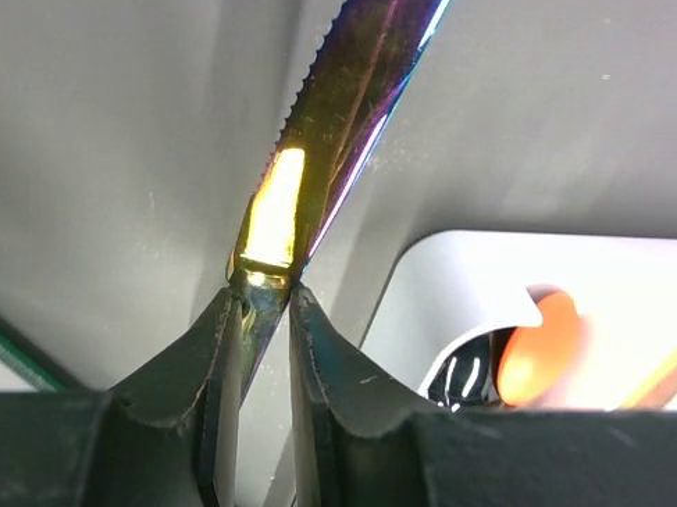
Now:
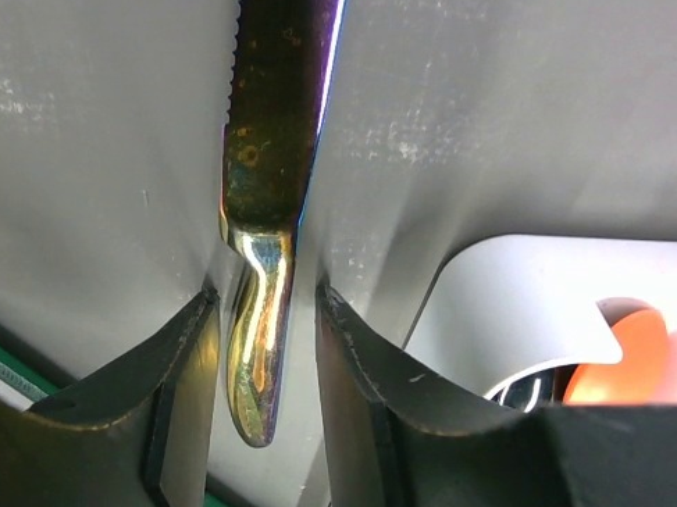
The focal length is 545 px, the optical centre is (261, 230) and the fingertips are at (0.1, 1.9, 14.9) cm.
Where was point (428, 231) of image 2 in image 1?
[388, 227]
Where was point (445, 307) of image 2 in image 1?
[403, 290]
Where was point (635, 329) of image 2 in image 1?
[553, 308]
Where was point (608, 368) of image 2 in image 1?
[535, 332]
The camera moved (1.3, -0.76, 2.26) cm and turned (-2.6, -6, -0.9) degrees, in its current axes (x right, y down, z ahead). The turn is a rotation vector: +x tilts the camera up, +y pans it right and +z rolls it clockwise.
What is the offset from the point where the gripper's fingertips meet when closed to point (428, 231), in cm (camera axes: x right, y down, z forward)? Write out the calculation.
Match in image 1: (388, 227)
Lens distortion: small
With the camera's turn undone = (388, 227) rotated by (2.6, 6, 0.9) degrees = (450, 204)
Shift in y = 204 − 231 = -27 px
Pixels from centre = 204 − 230 = -26 px
Depth = (focal length × move down − pixels from centre × move ahead) / shift = (545 × (-0.76) − (-26) × 2.26) / (-27) = (-414.2 − (-58.76)) / (-27) = -355.44 / (-27) = 13.2 cm
Right of the camera = (x − centre x) × depth / focal length = (428 − 261) × 13.2 / 545 = 4.0 cm
Down from the camera = (y − centre y) × depth / focal length = (231 − 230) × 13.2 / 545 = 0.0 cm
Offset = (right, down, depth) − fingertips = (4.0, 0.0, 13.2) − (0.1, 1.9, 14.9) = (3.9, -1.9, -1.7) cm
Between the fingers? no
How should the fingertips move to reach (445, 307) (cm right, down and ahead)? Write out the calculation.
Match in image 1: (403, 290)
Lens distortion: small
With the camera's turn undone = (403, 290) rotated by (2.6, 6, 0.9) degrees = (464, 269)
Shift in y = 269 − 307 = -38 px
Pixels from centre = 269 − 230 = 39 px
Depth = (focal length × move down − pixels from centre × move ahead) / shift = (545 × (-0.76) − 39 × 2.26) / (-38) = (-414.2 − 88.14) / (-38) = -502.34 / (-38) = 13.2 cm
Right of the camera = (x − centre x) × depth / focal length = (445 − 261) × 13.2 / 545 = 4.5 cm
Down from the camera = (y − centre y) × depth / focal length = (307 − 230) × 13.2 / 545 = 1.9 cm
Offset = (right, down, depth) − fingertips = (4.5, 1.9, 13.2) − (0.1, 1.9, 14.9) = (4.4, 0.0, -1.7) cm
Between the fingers? maybe
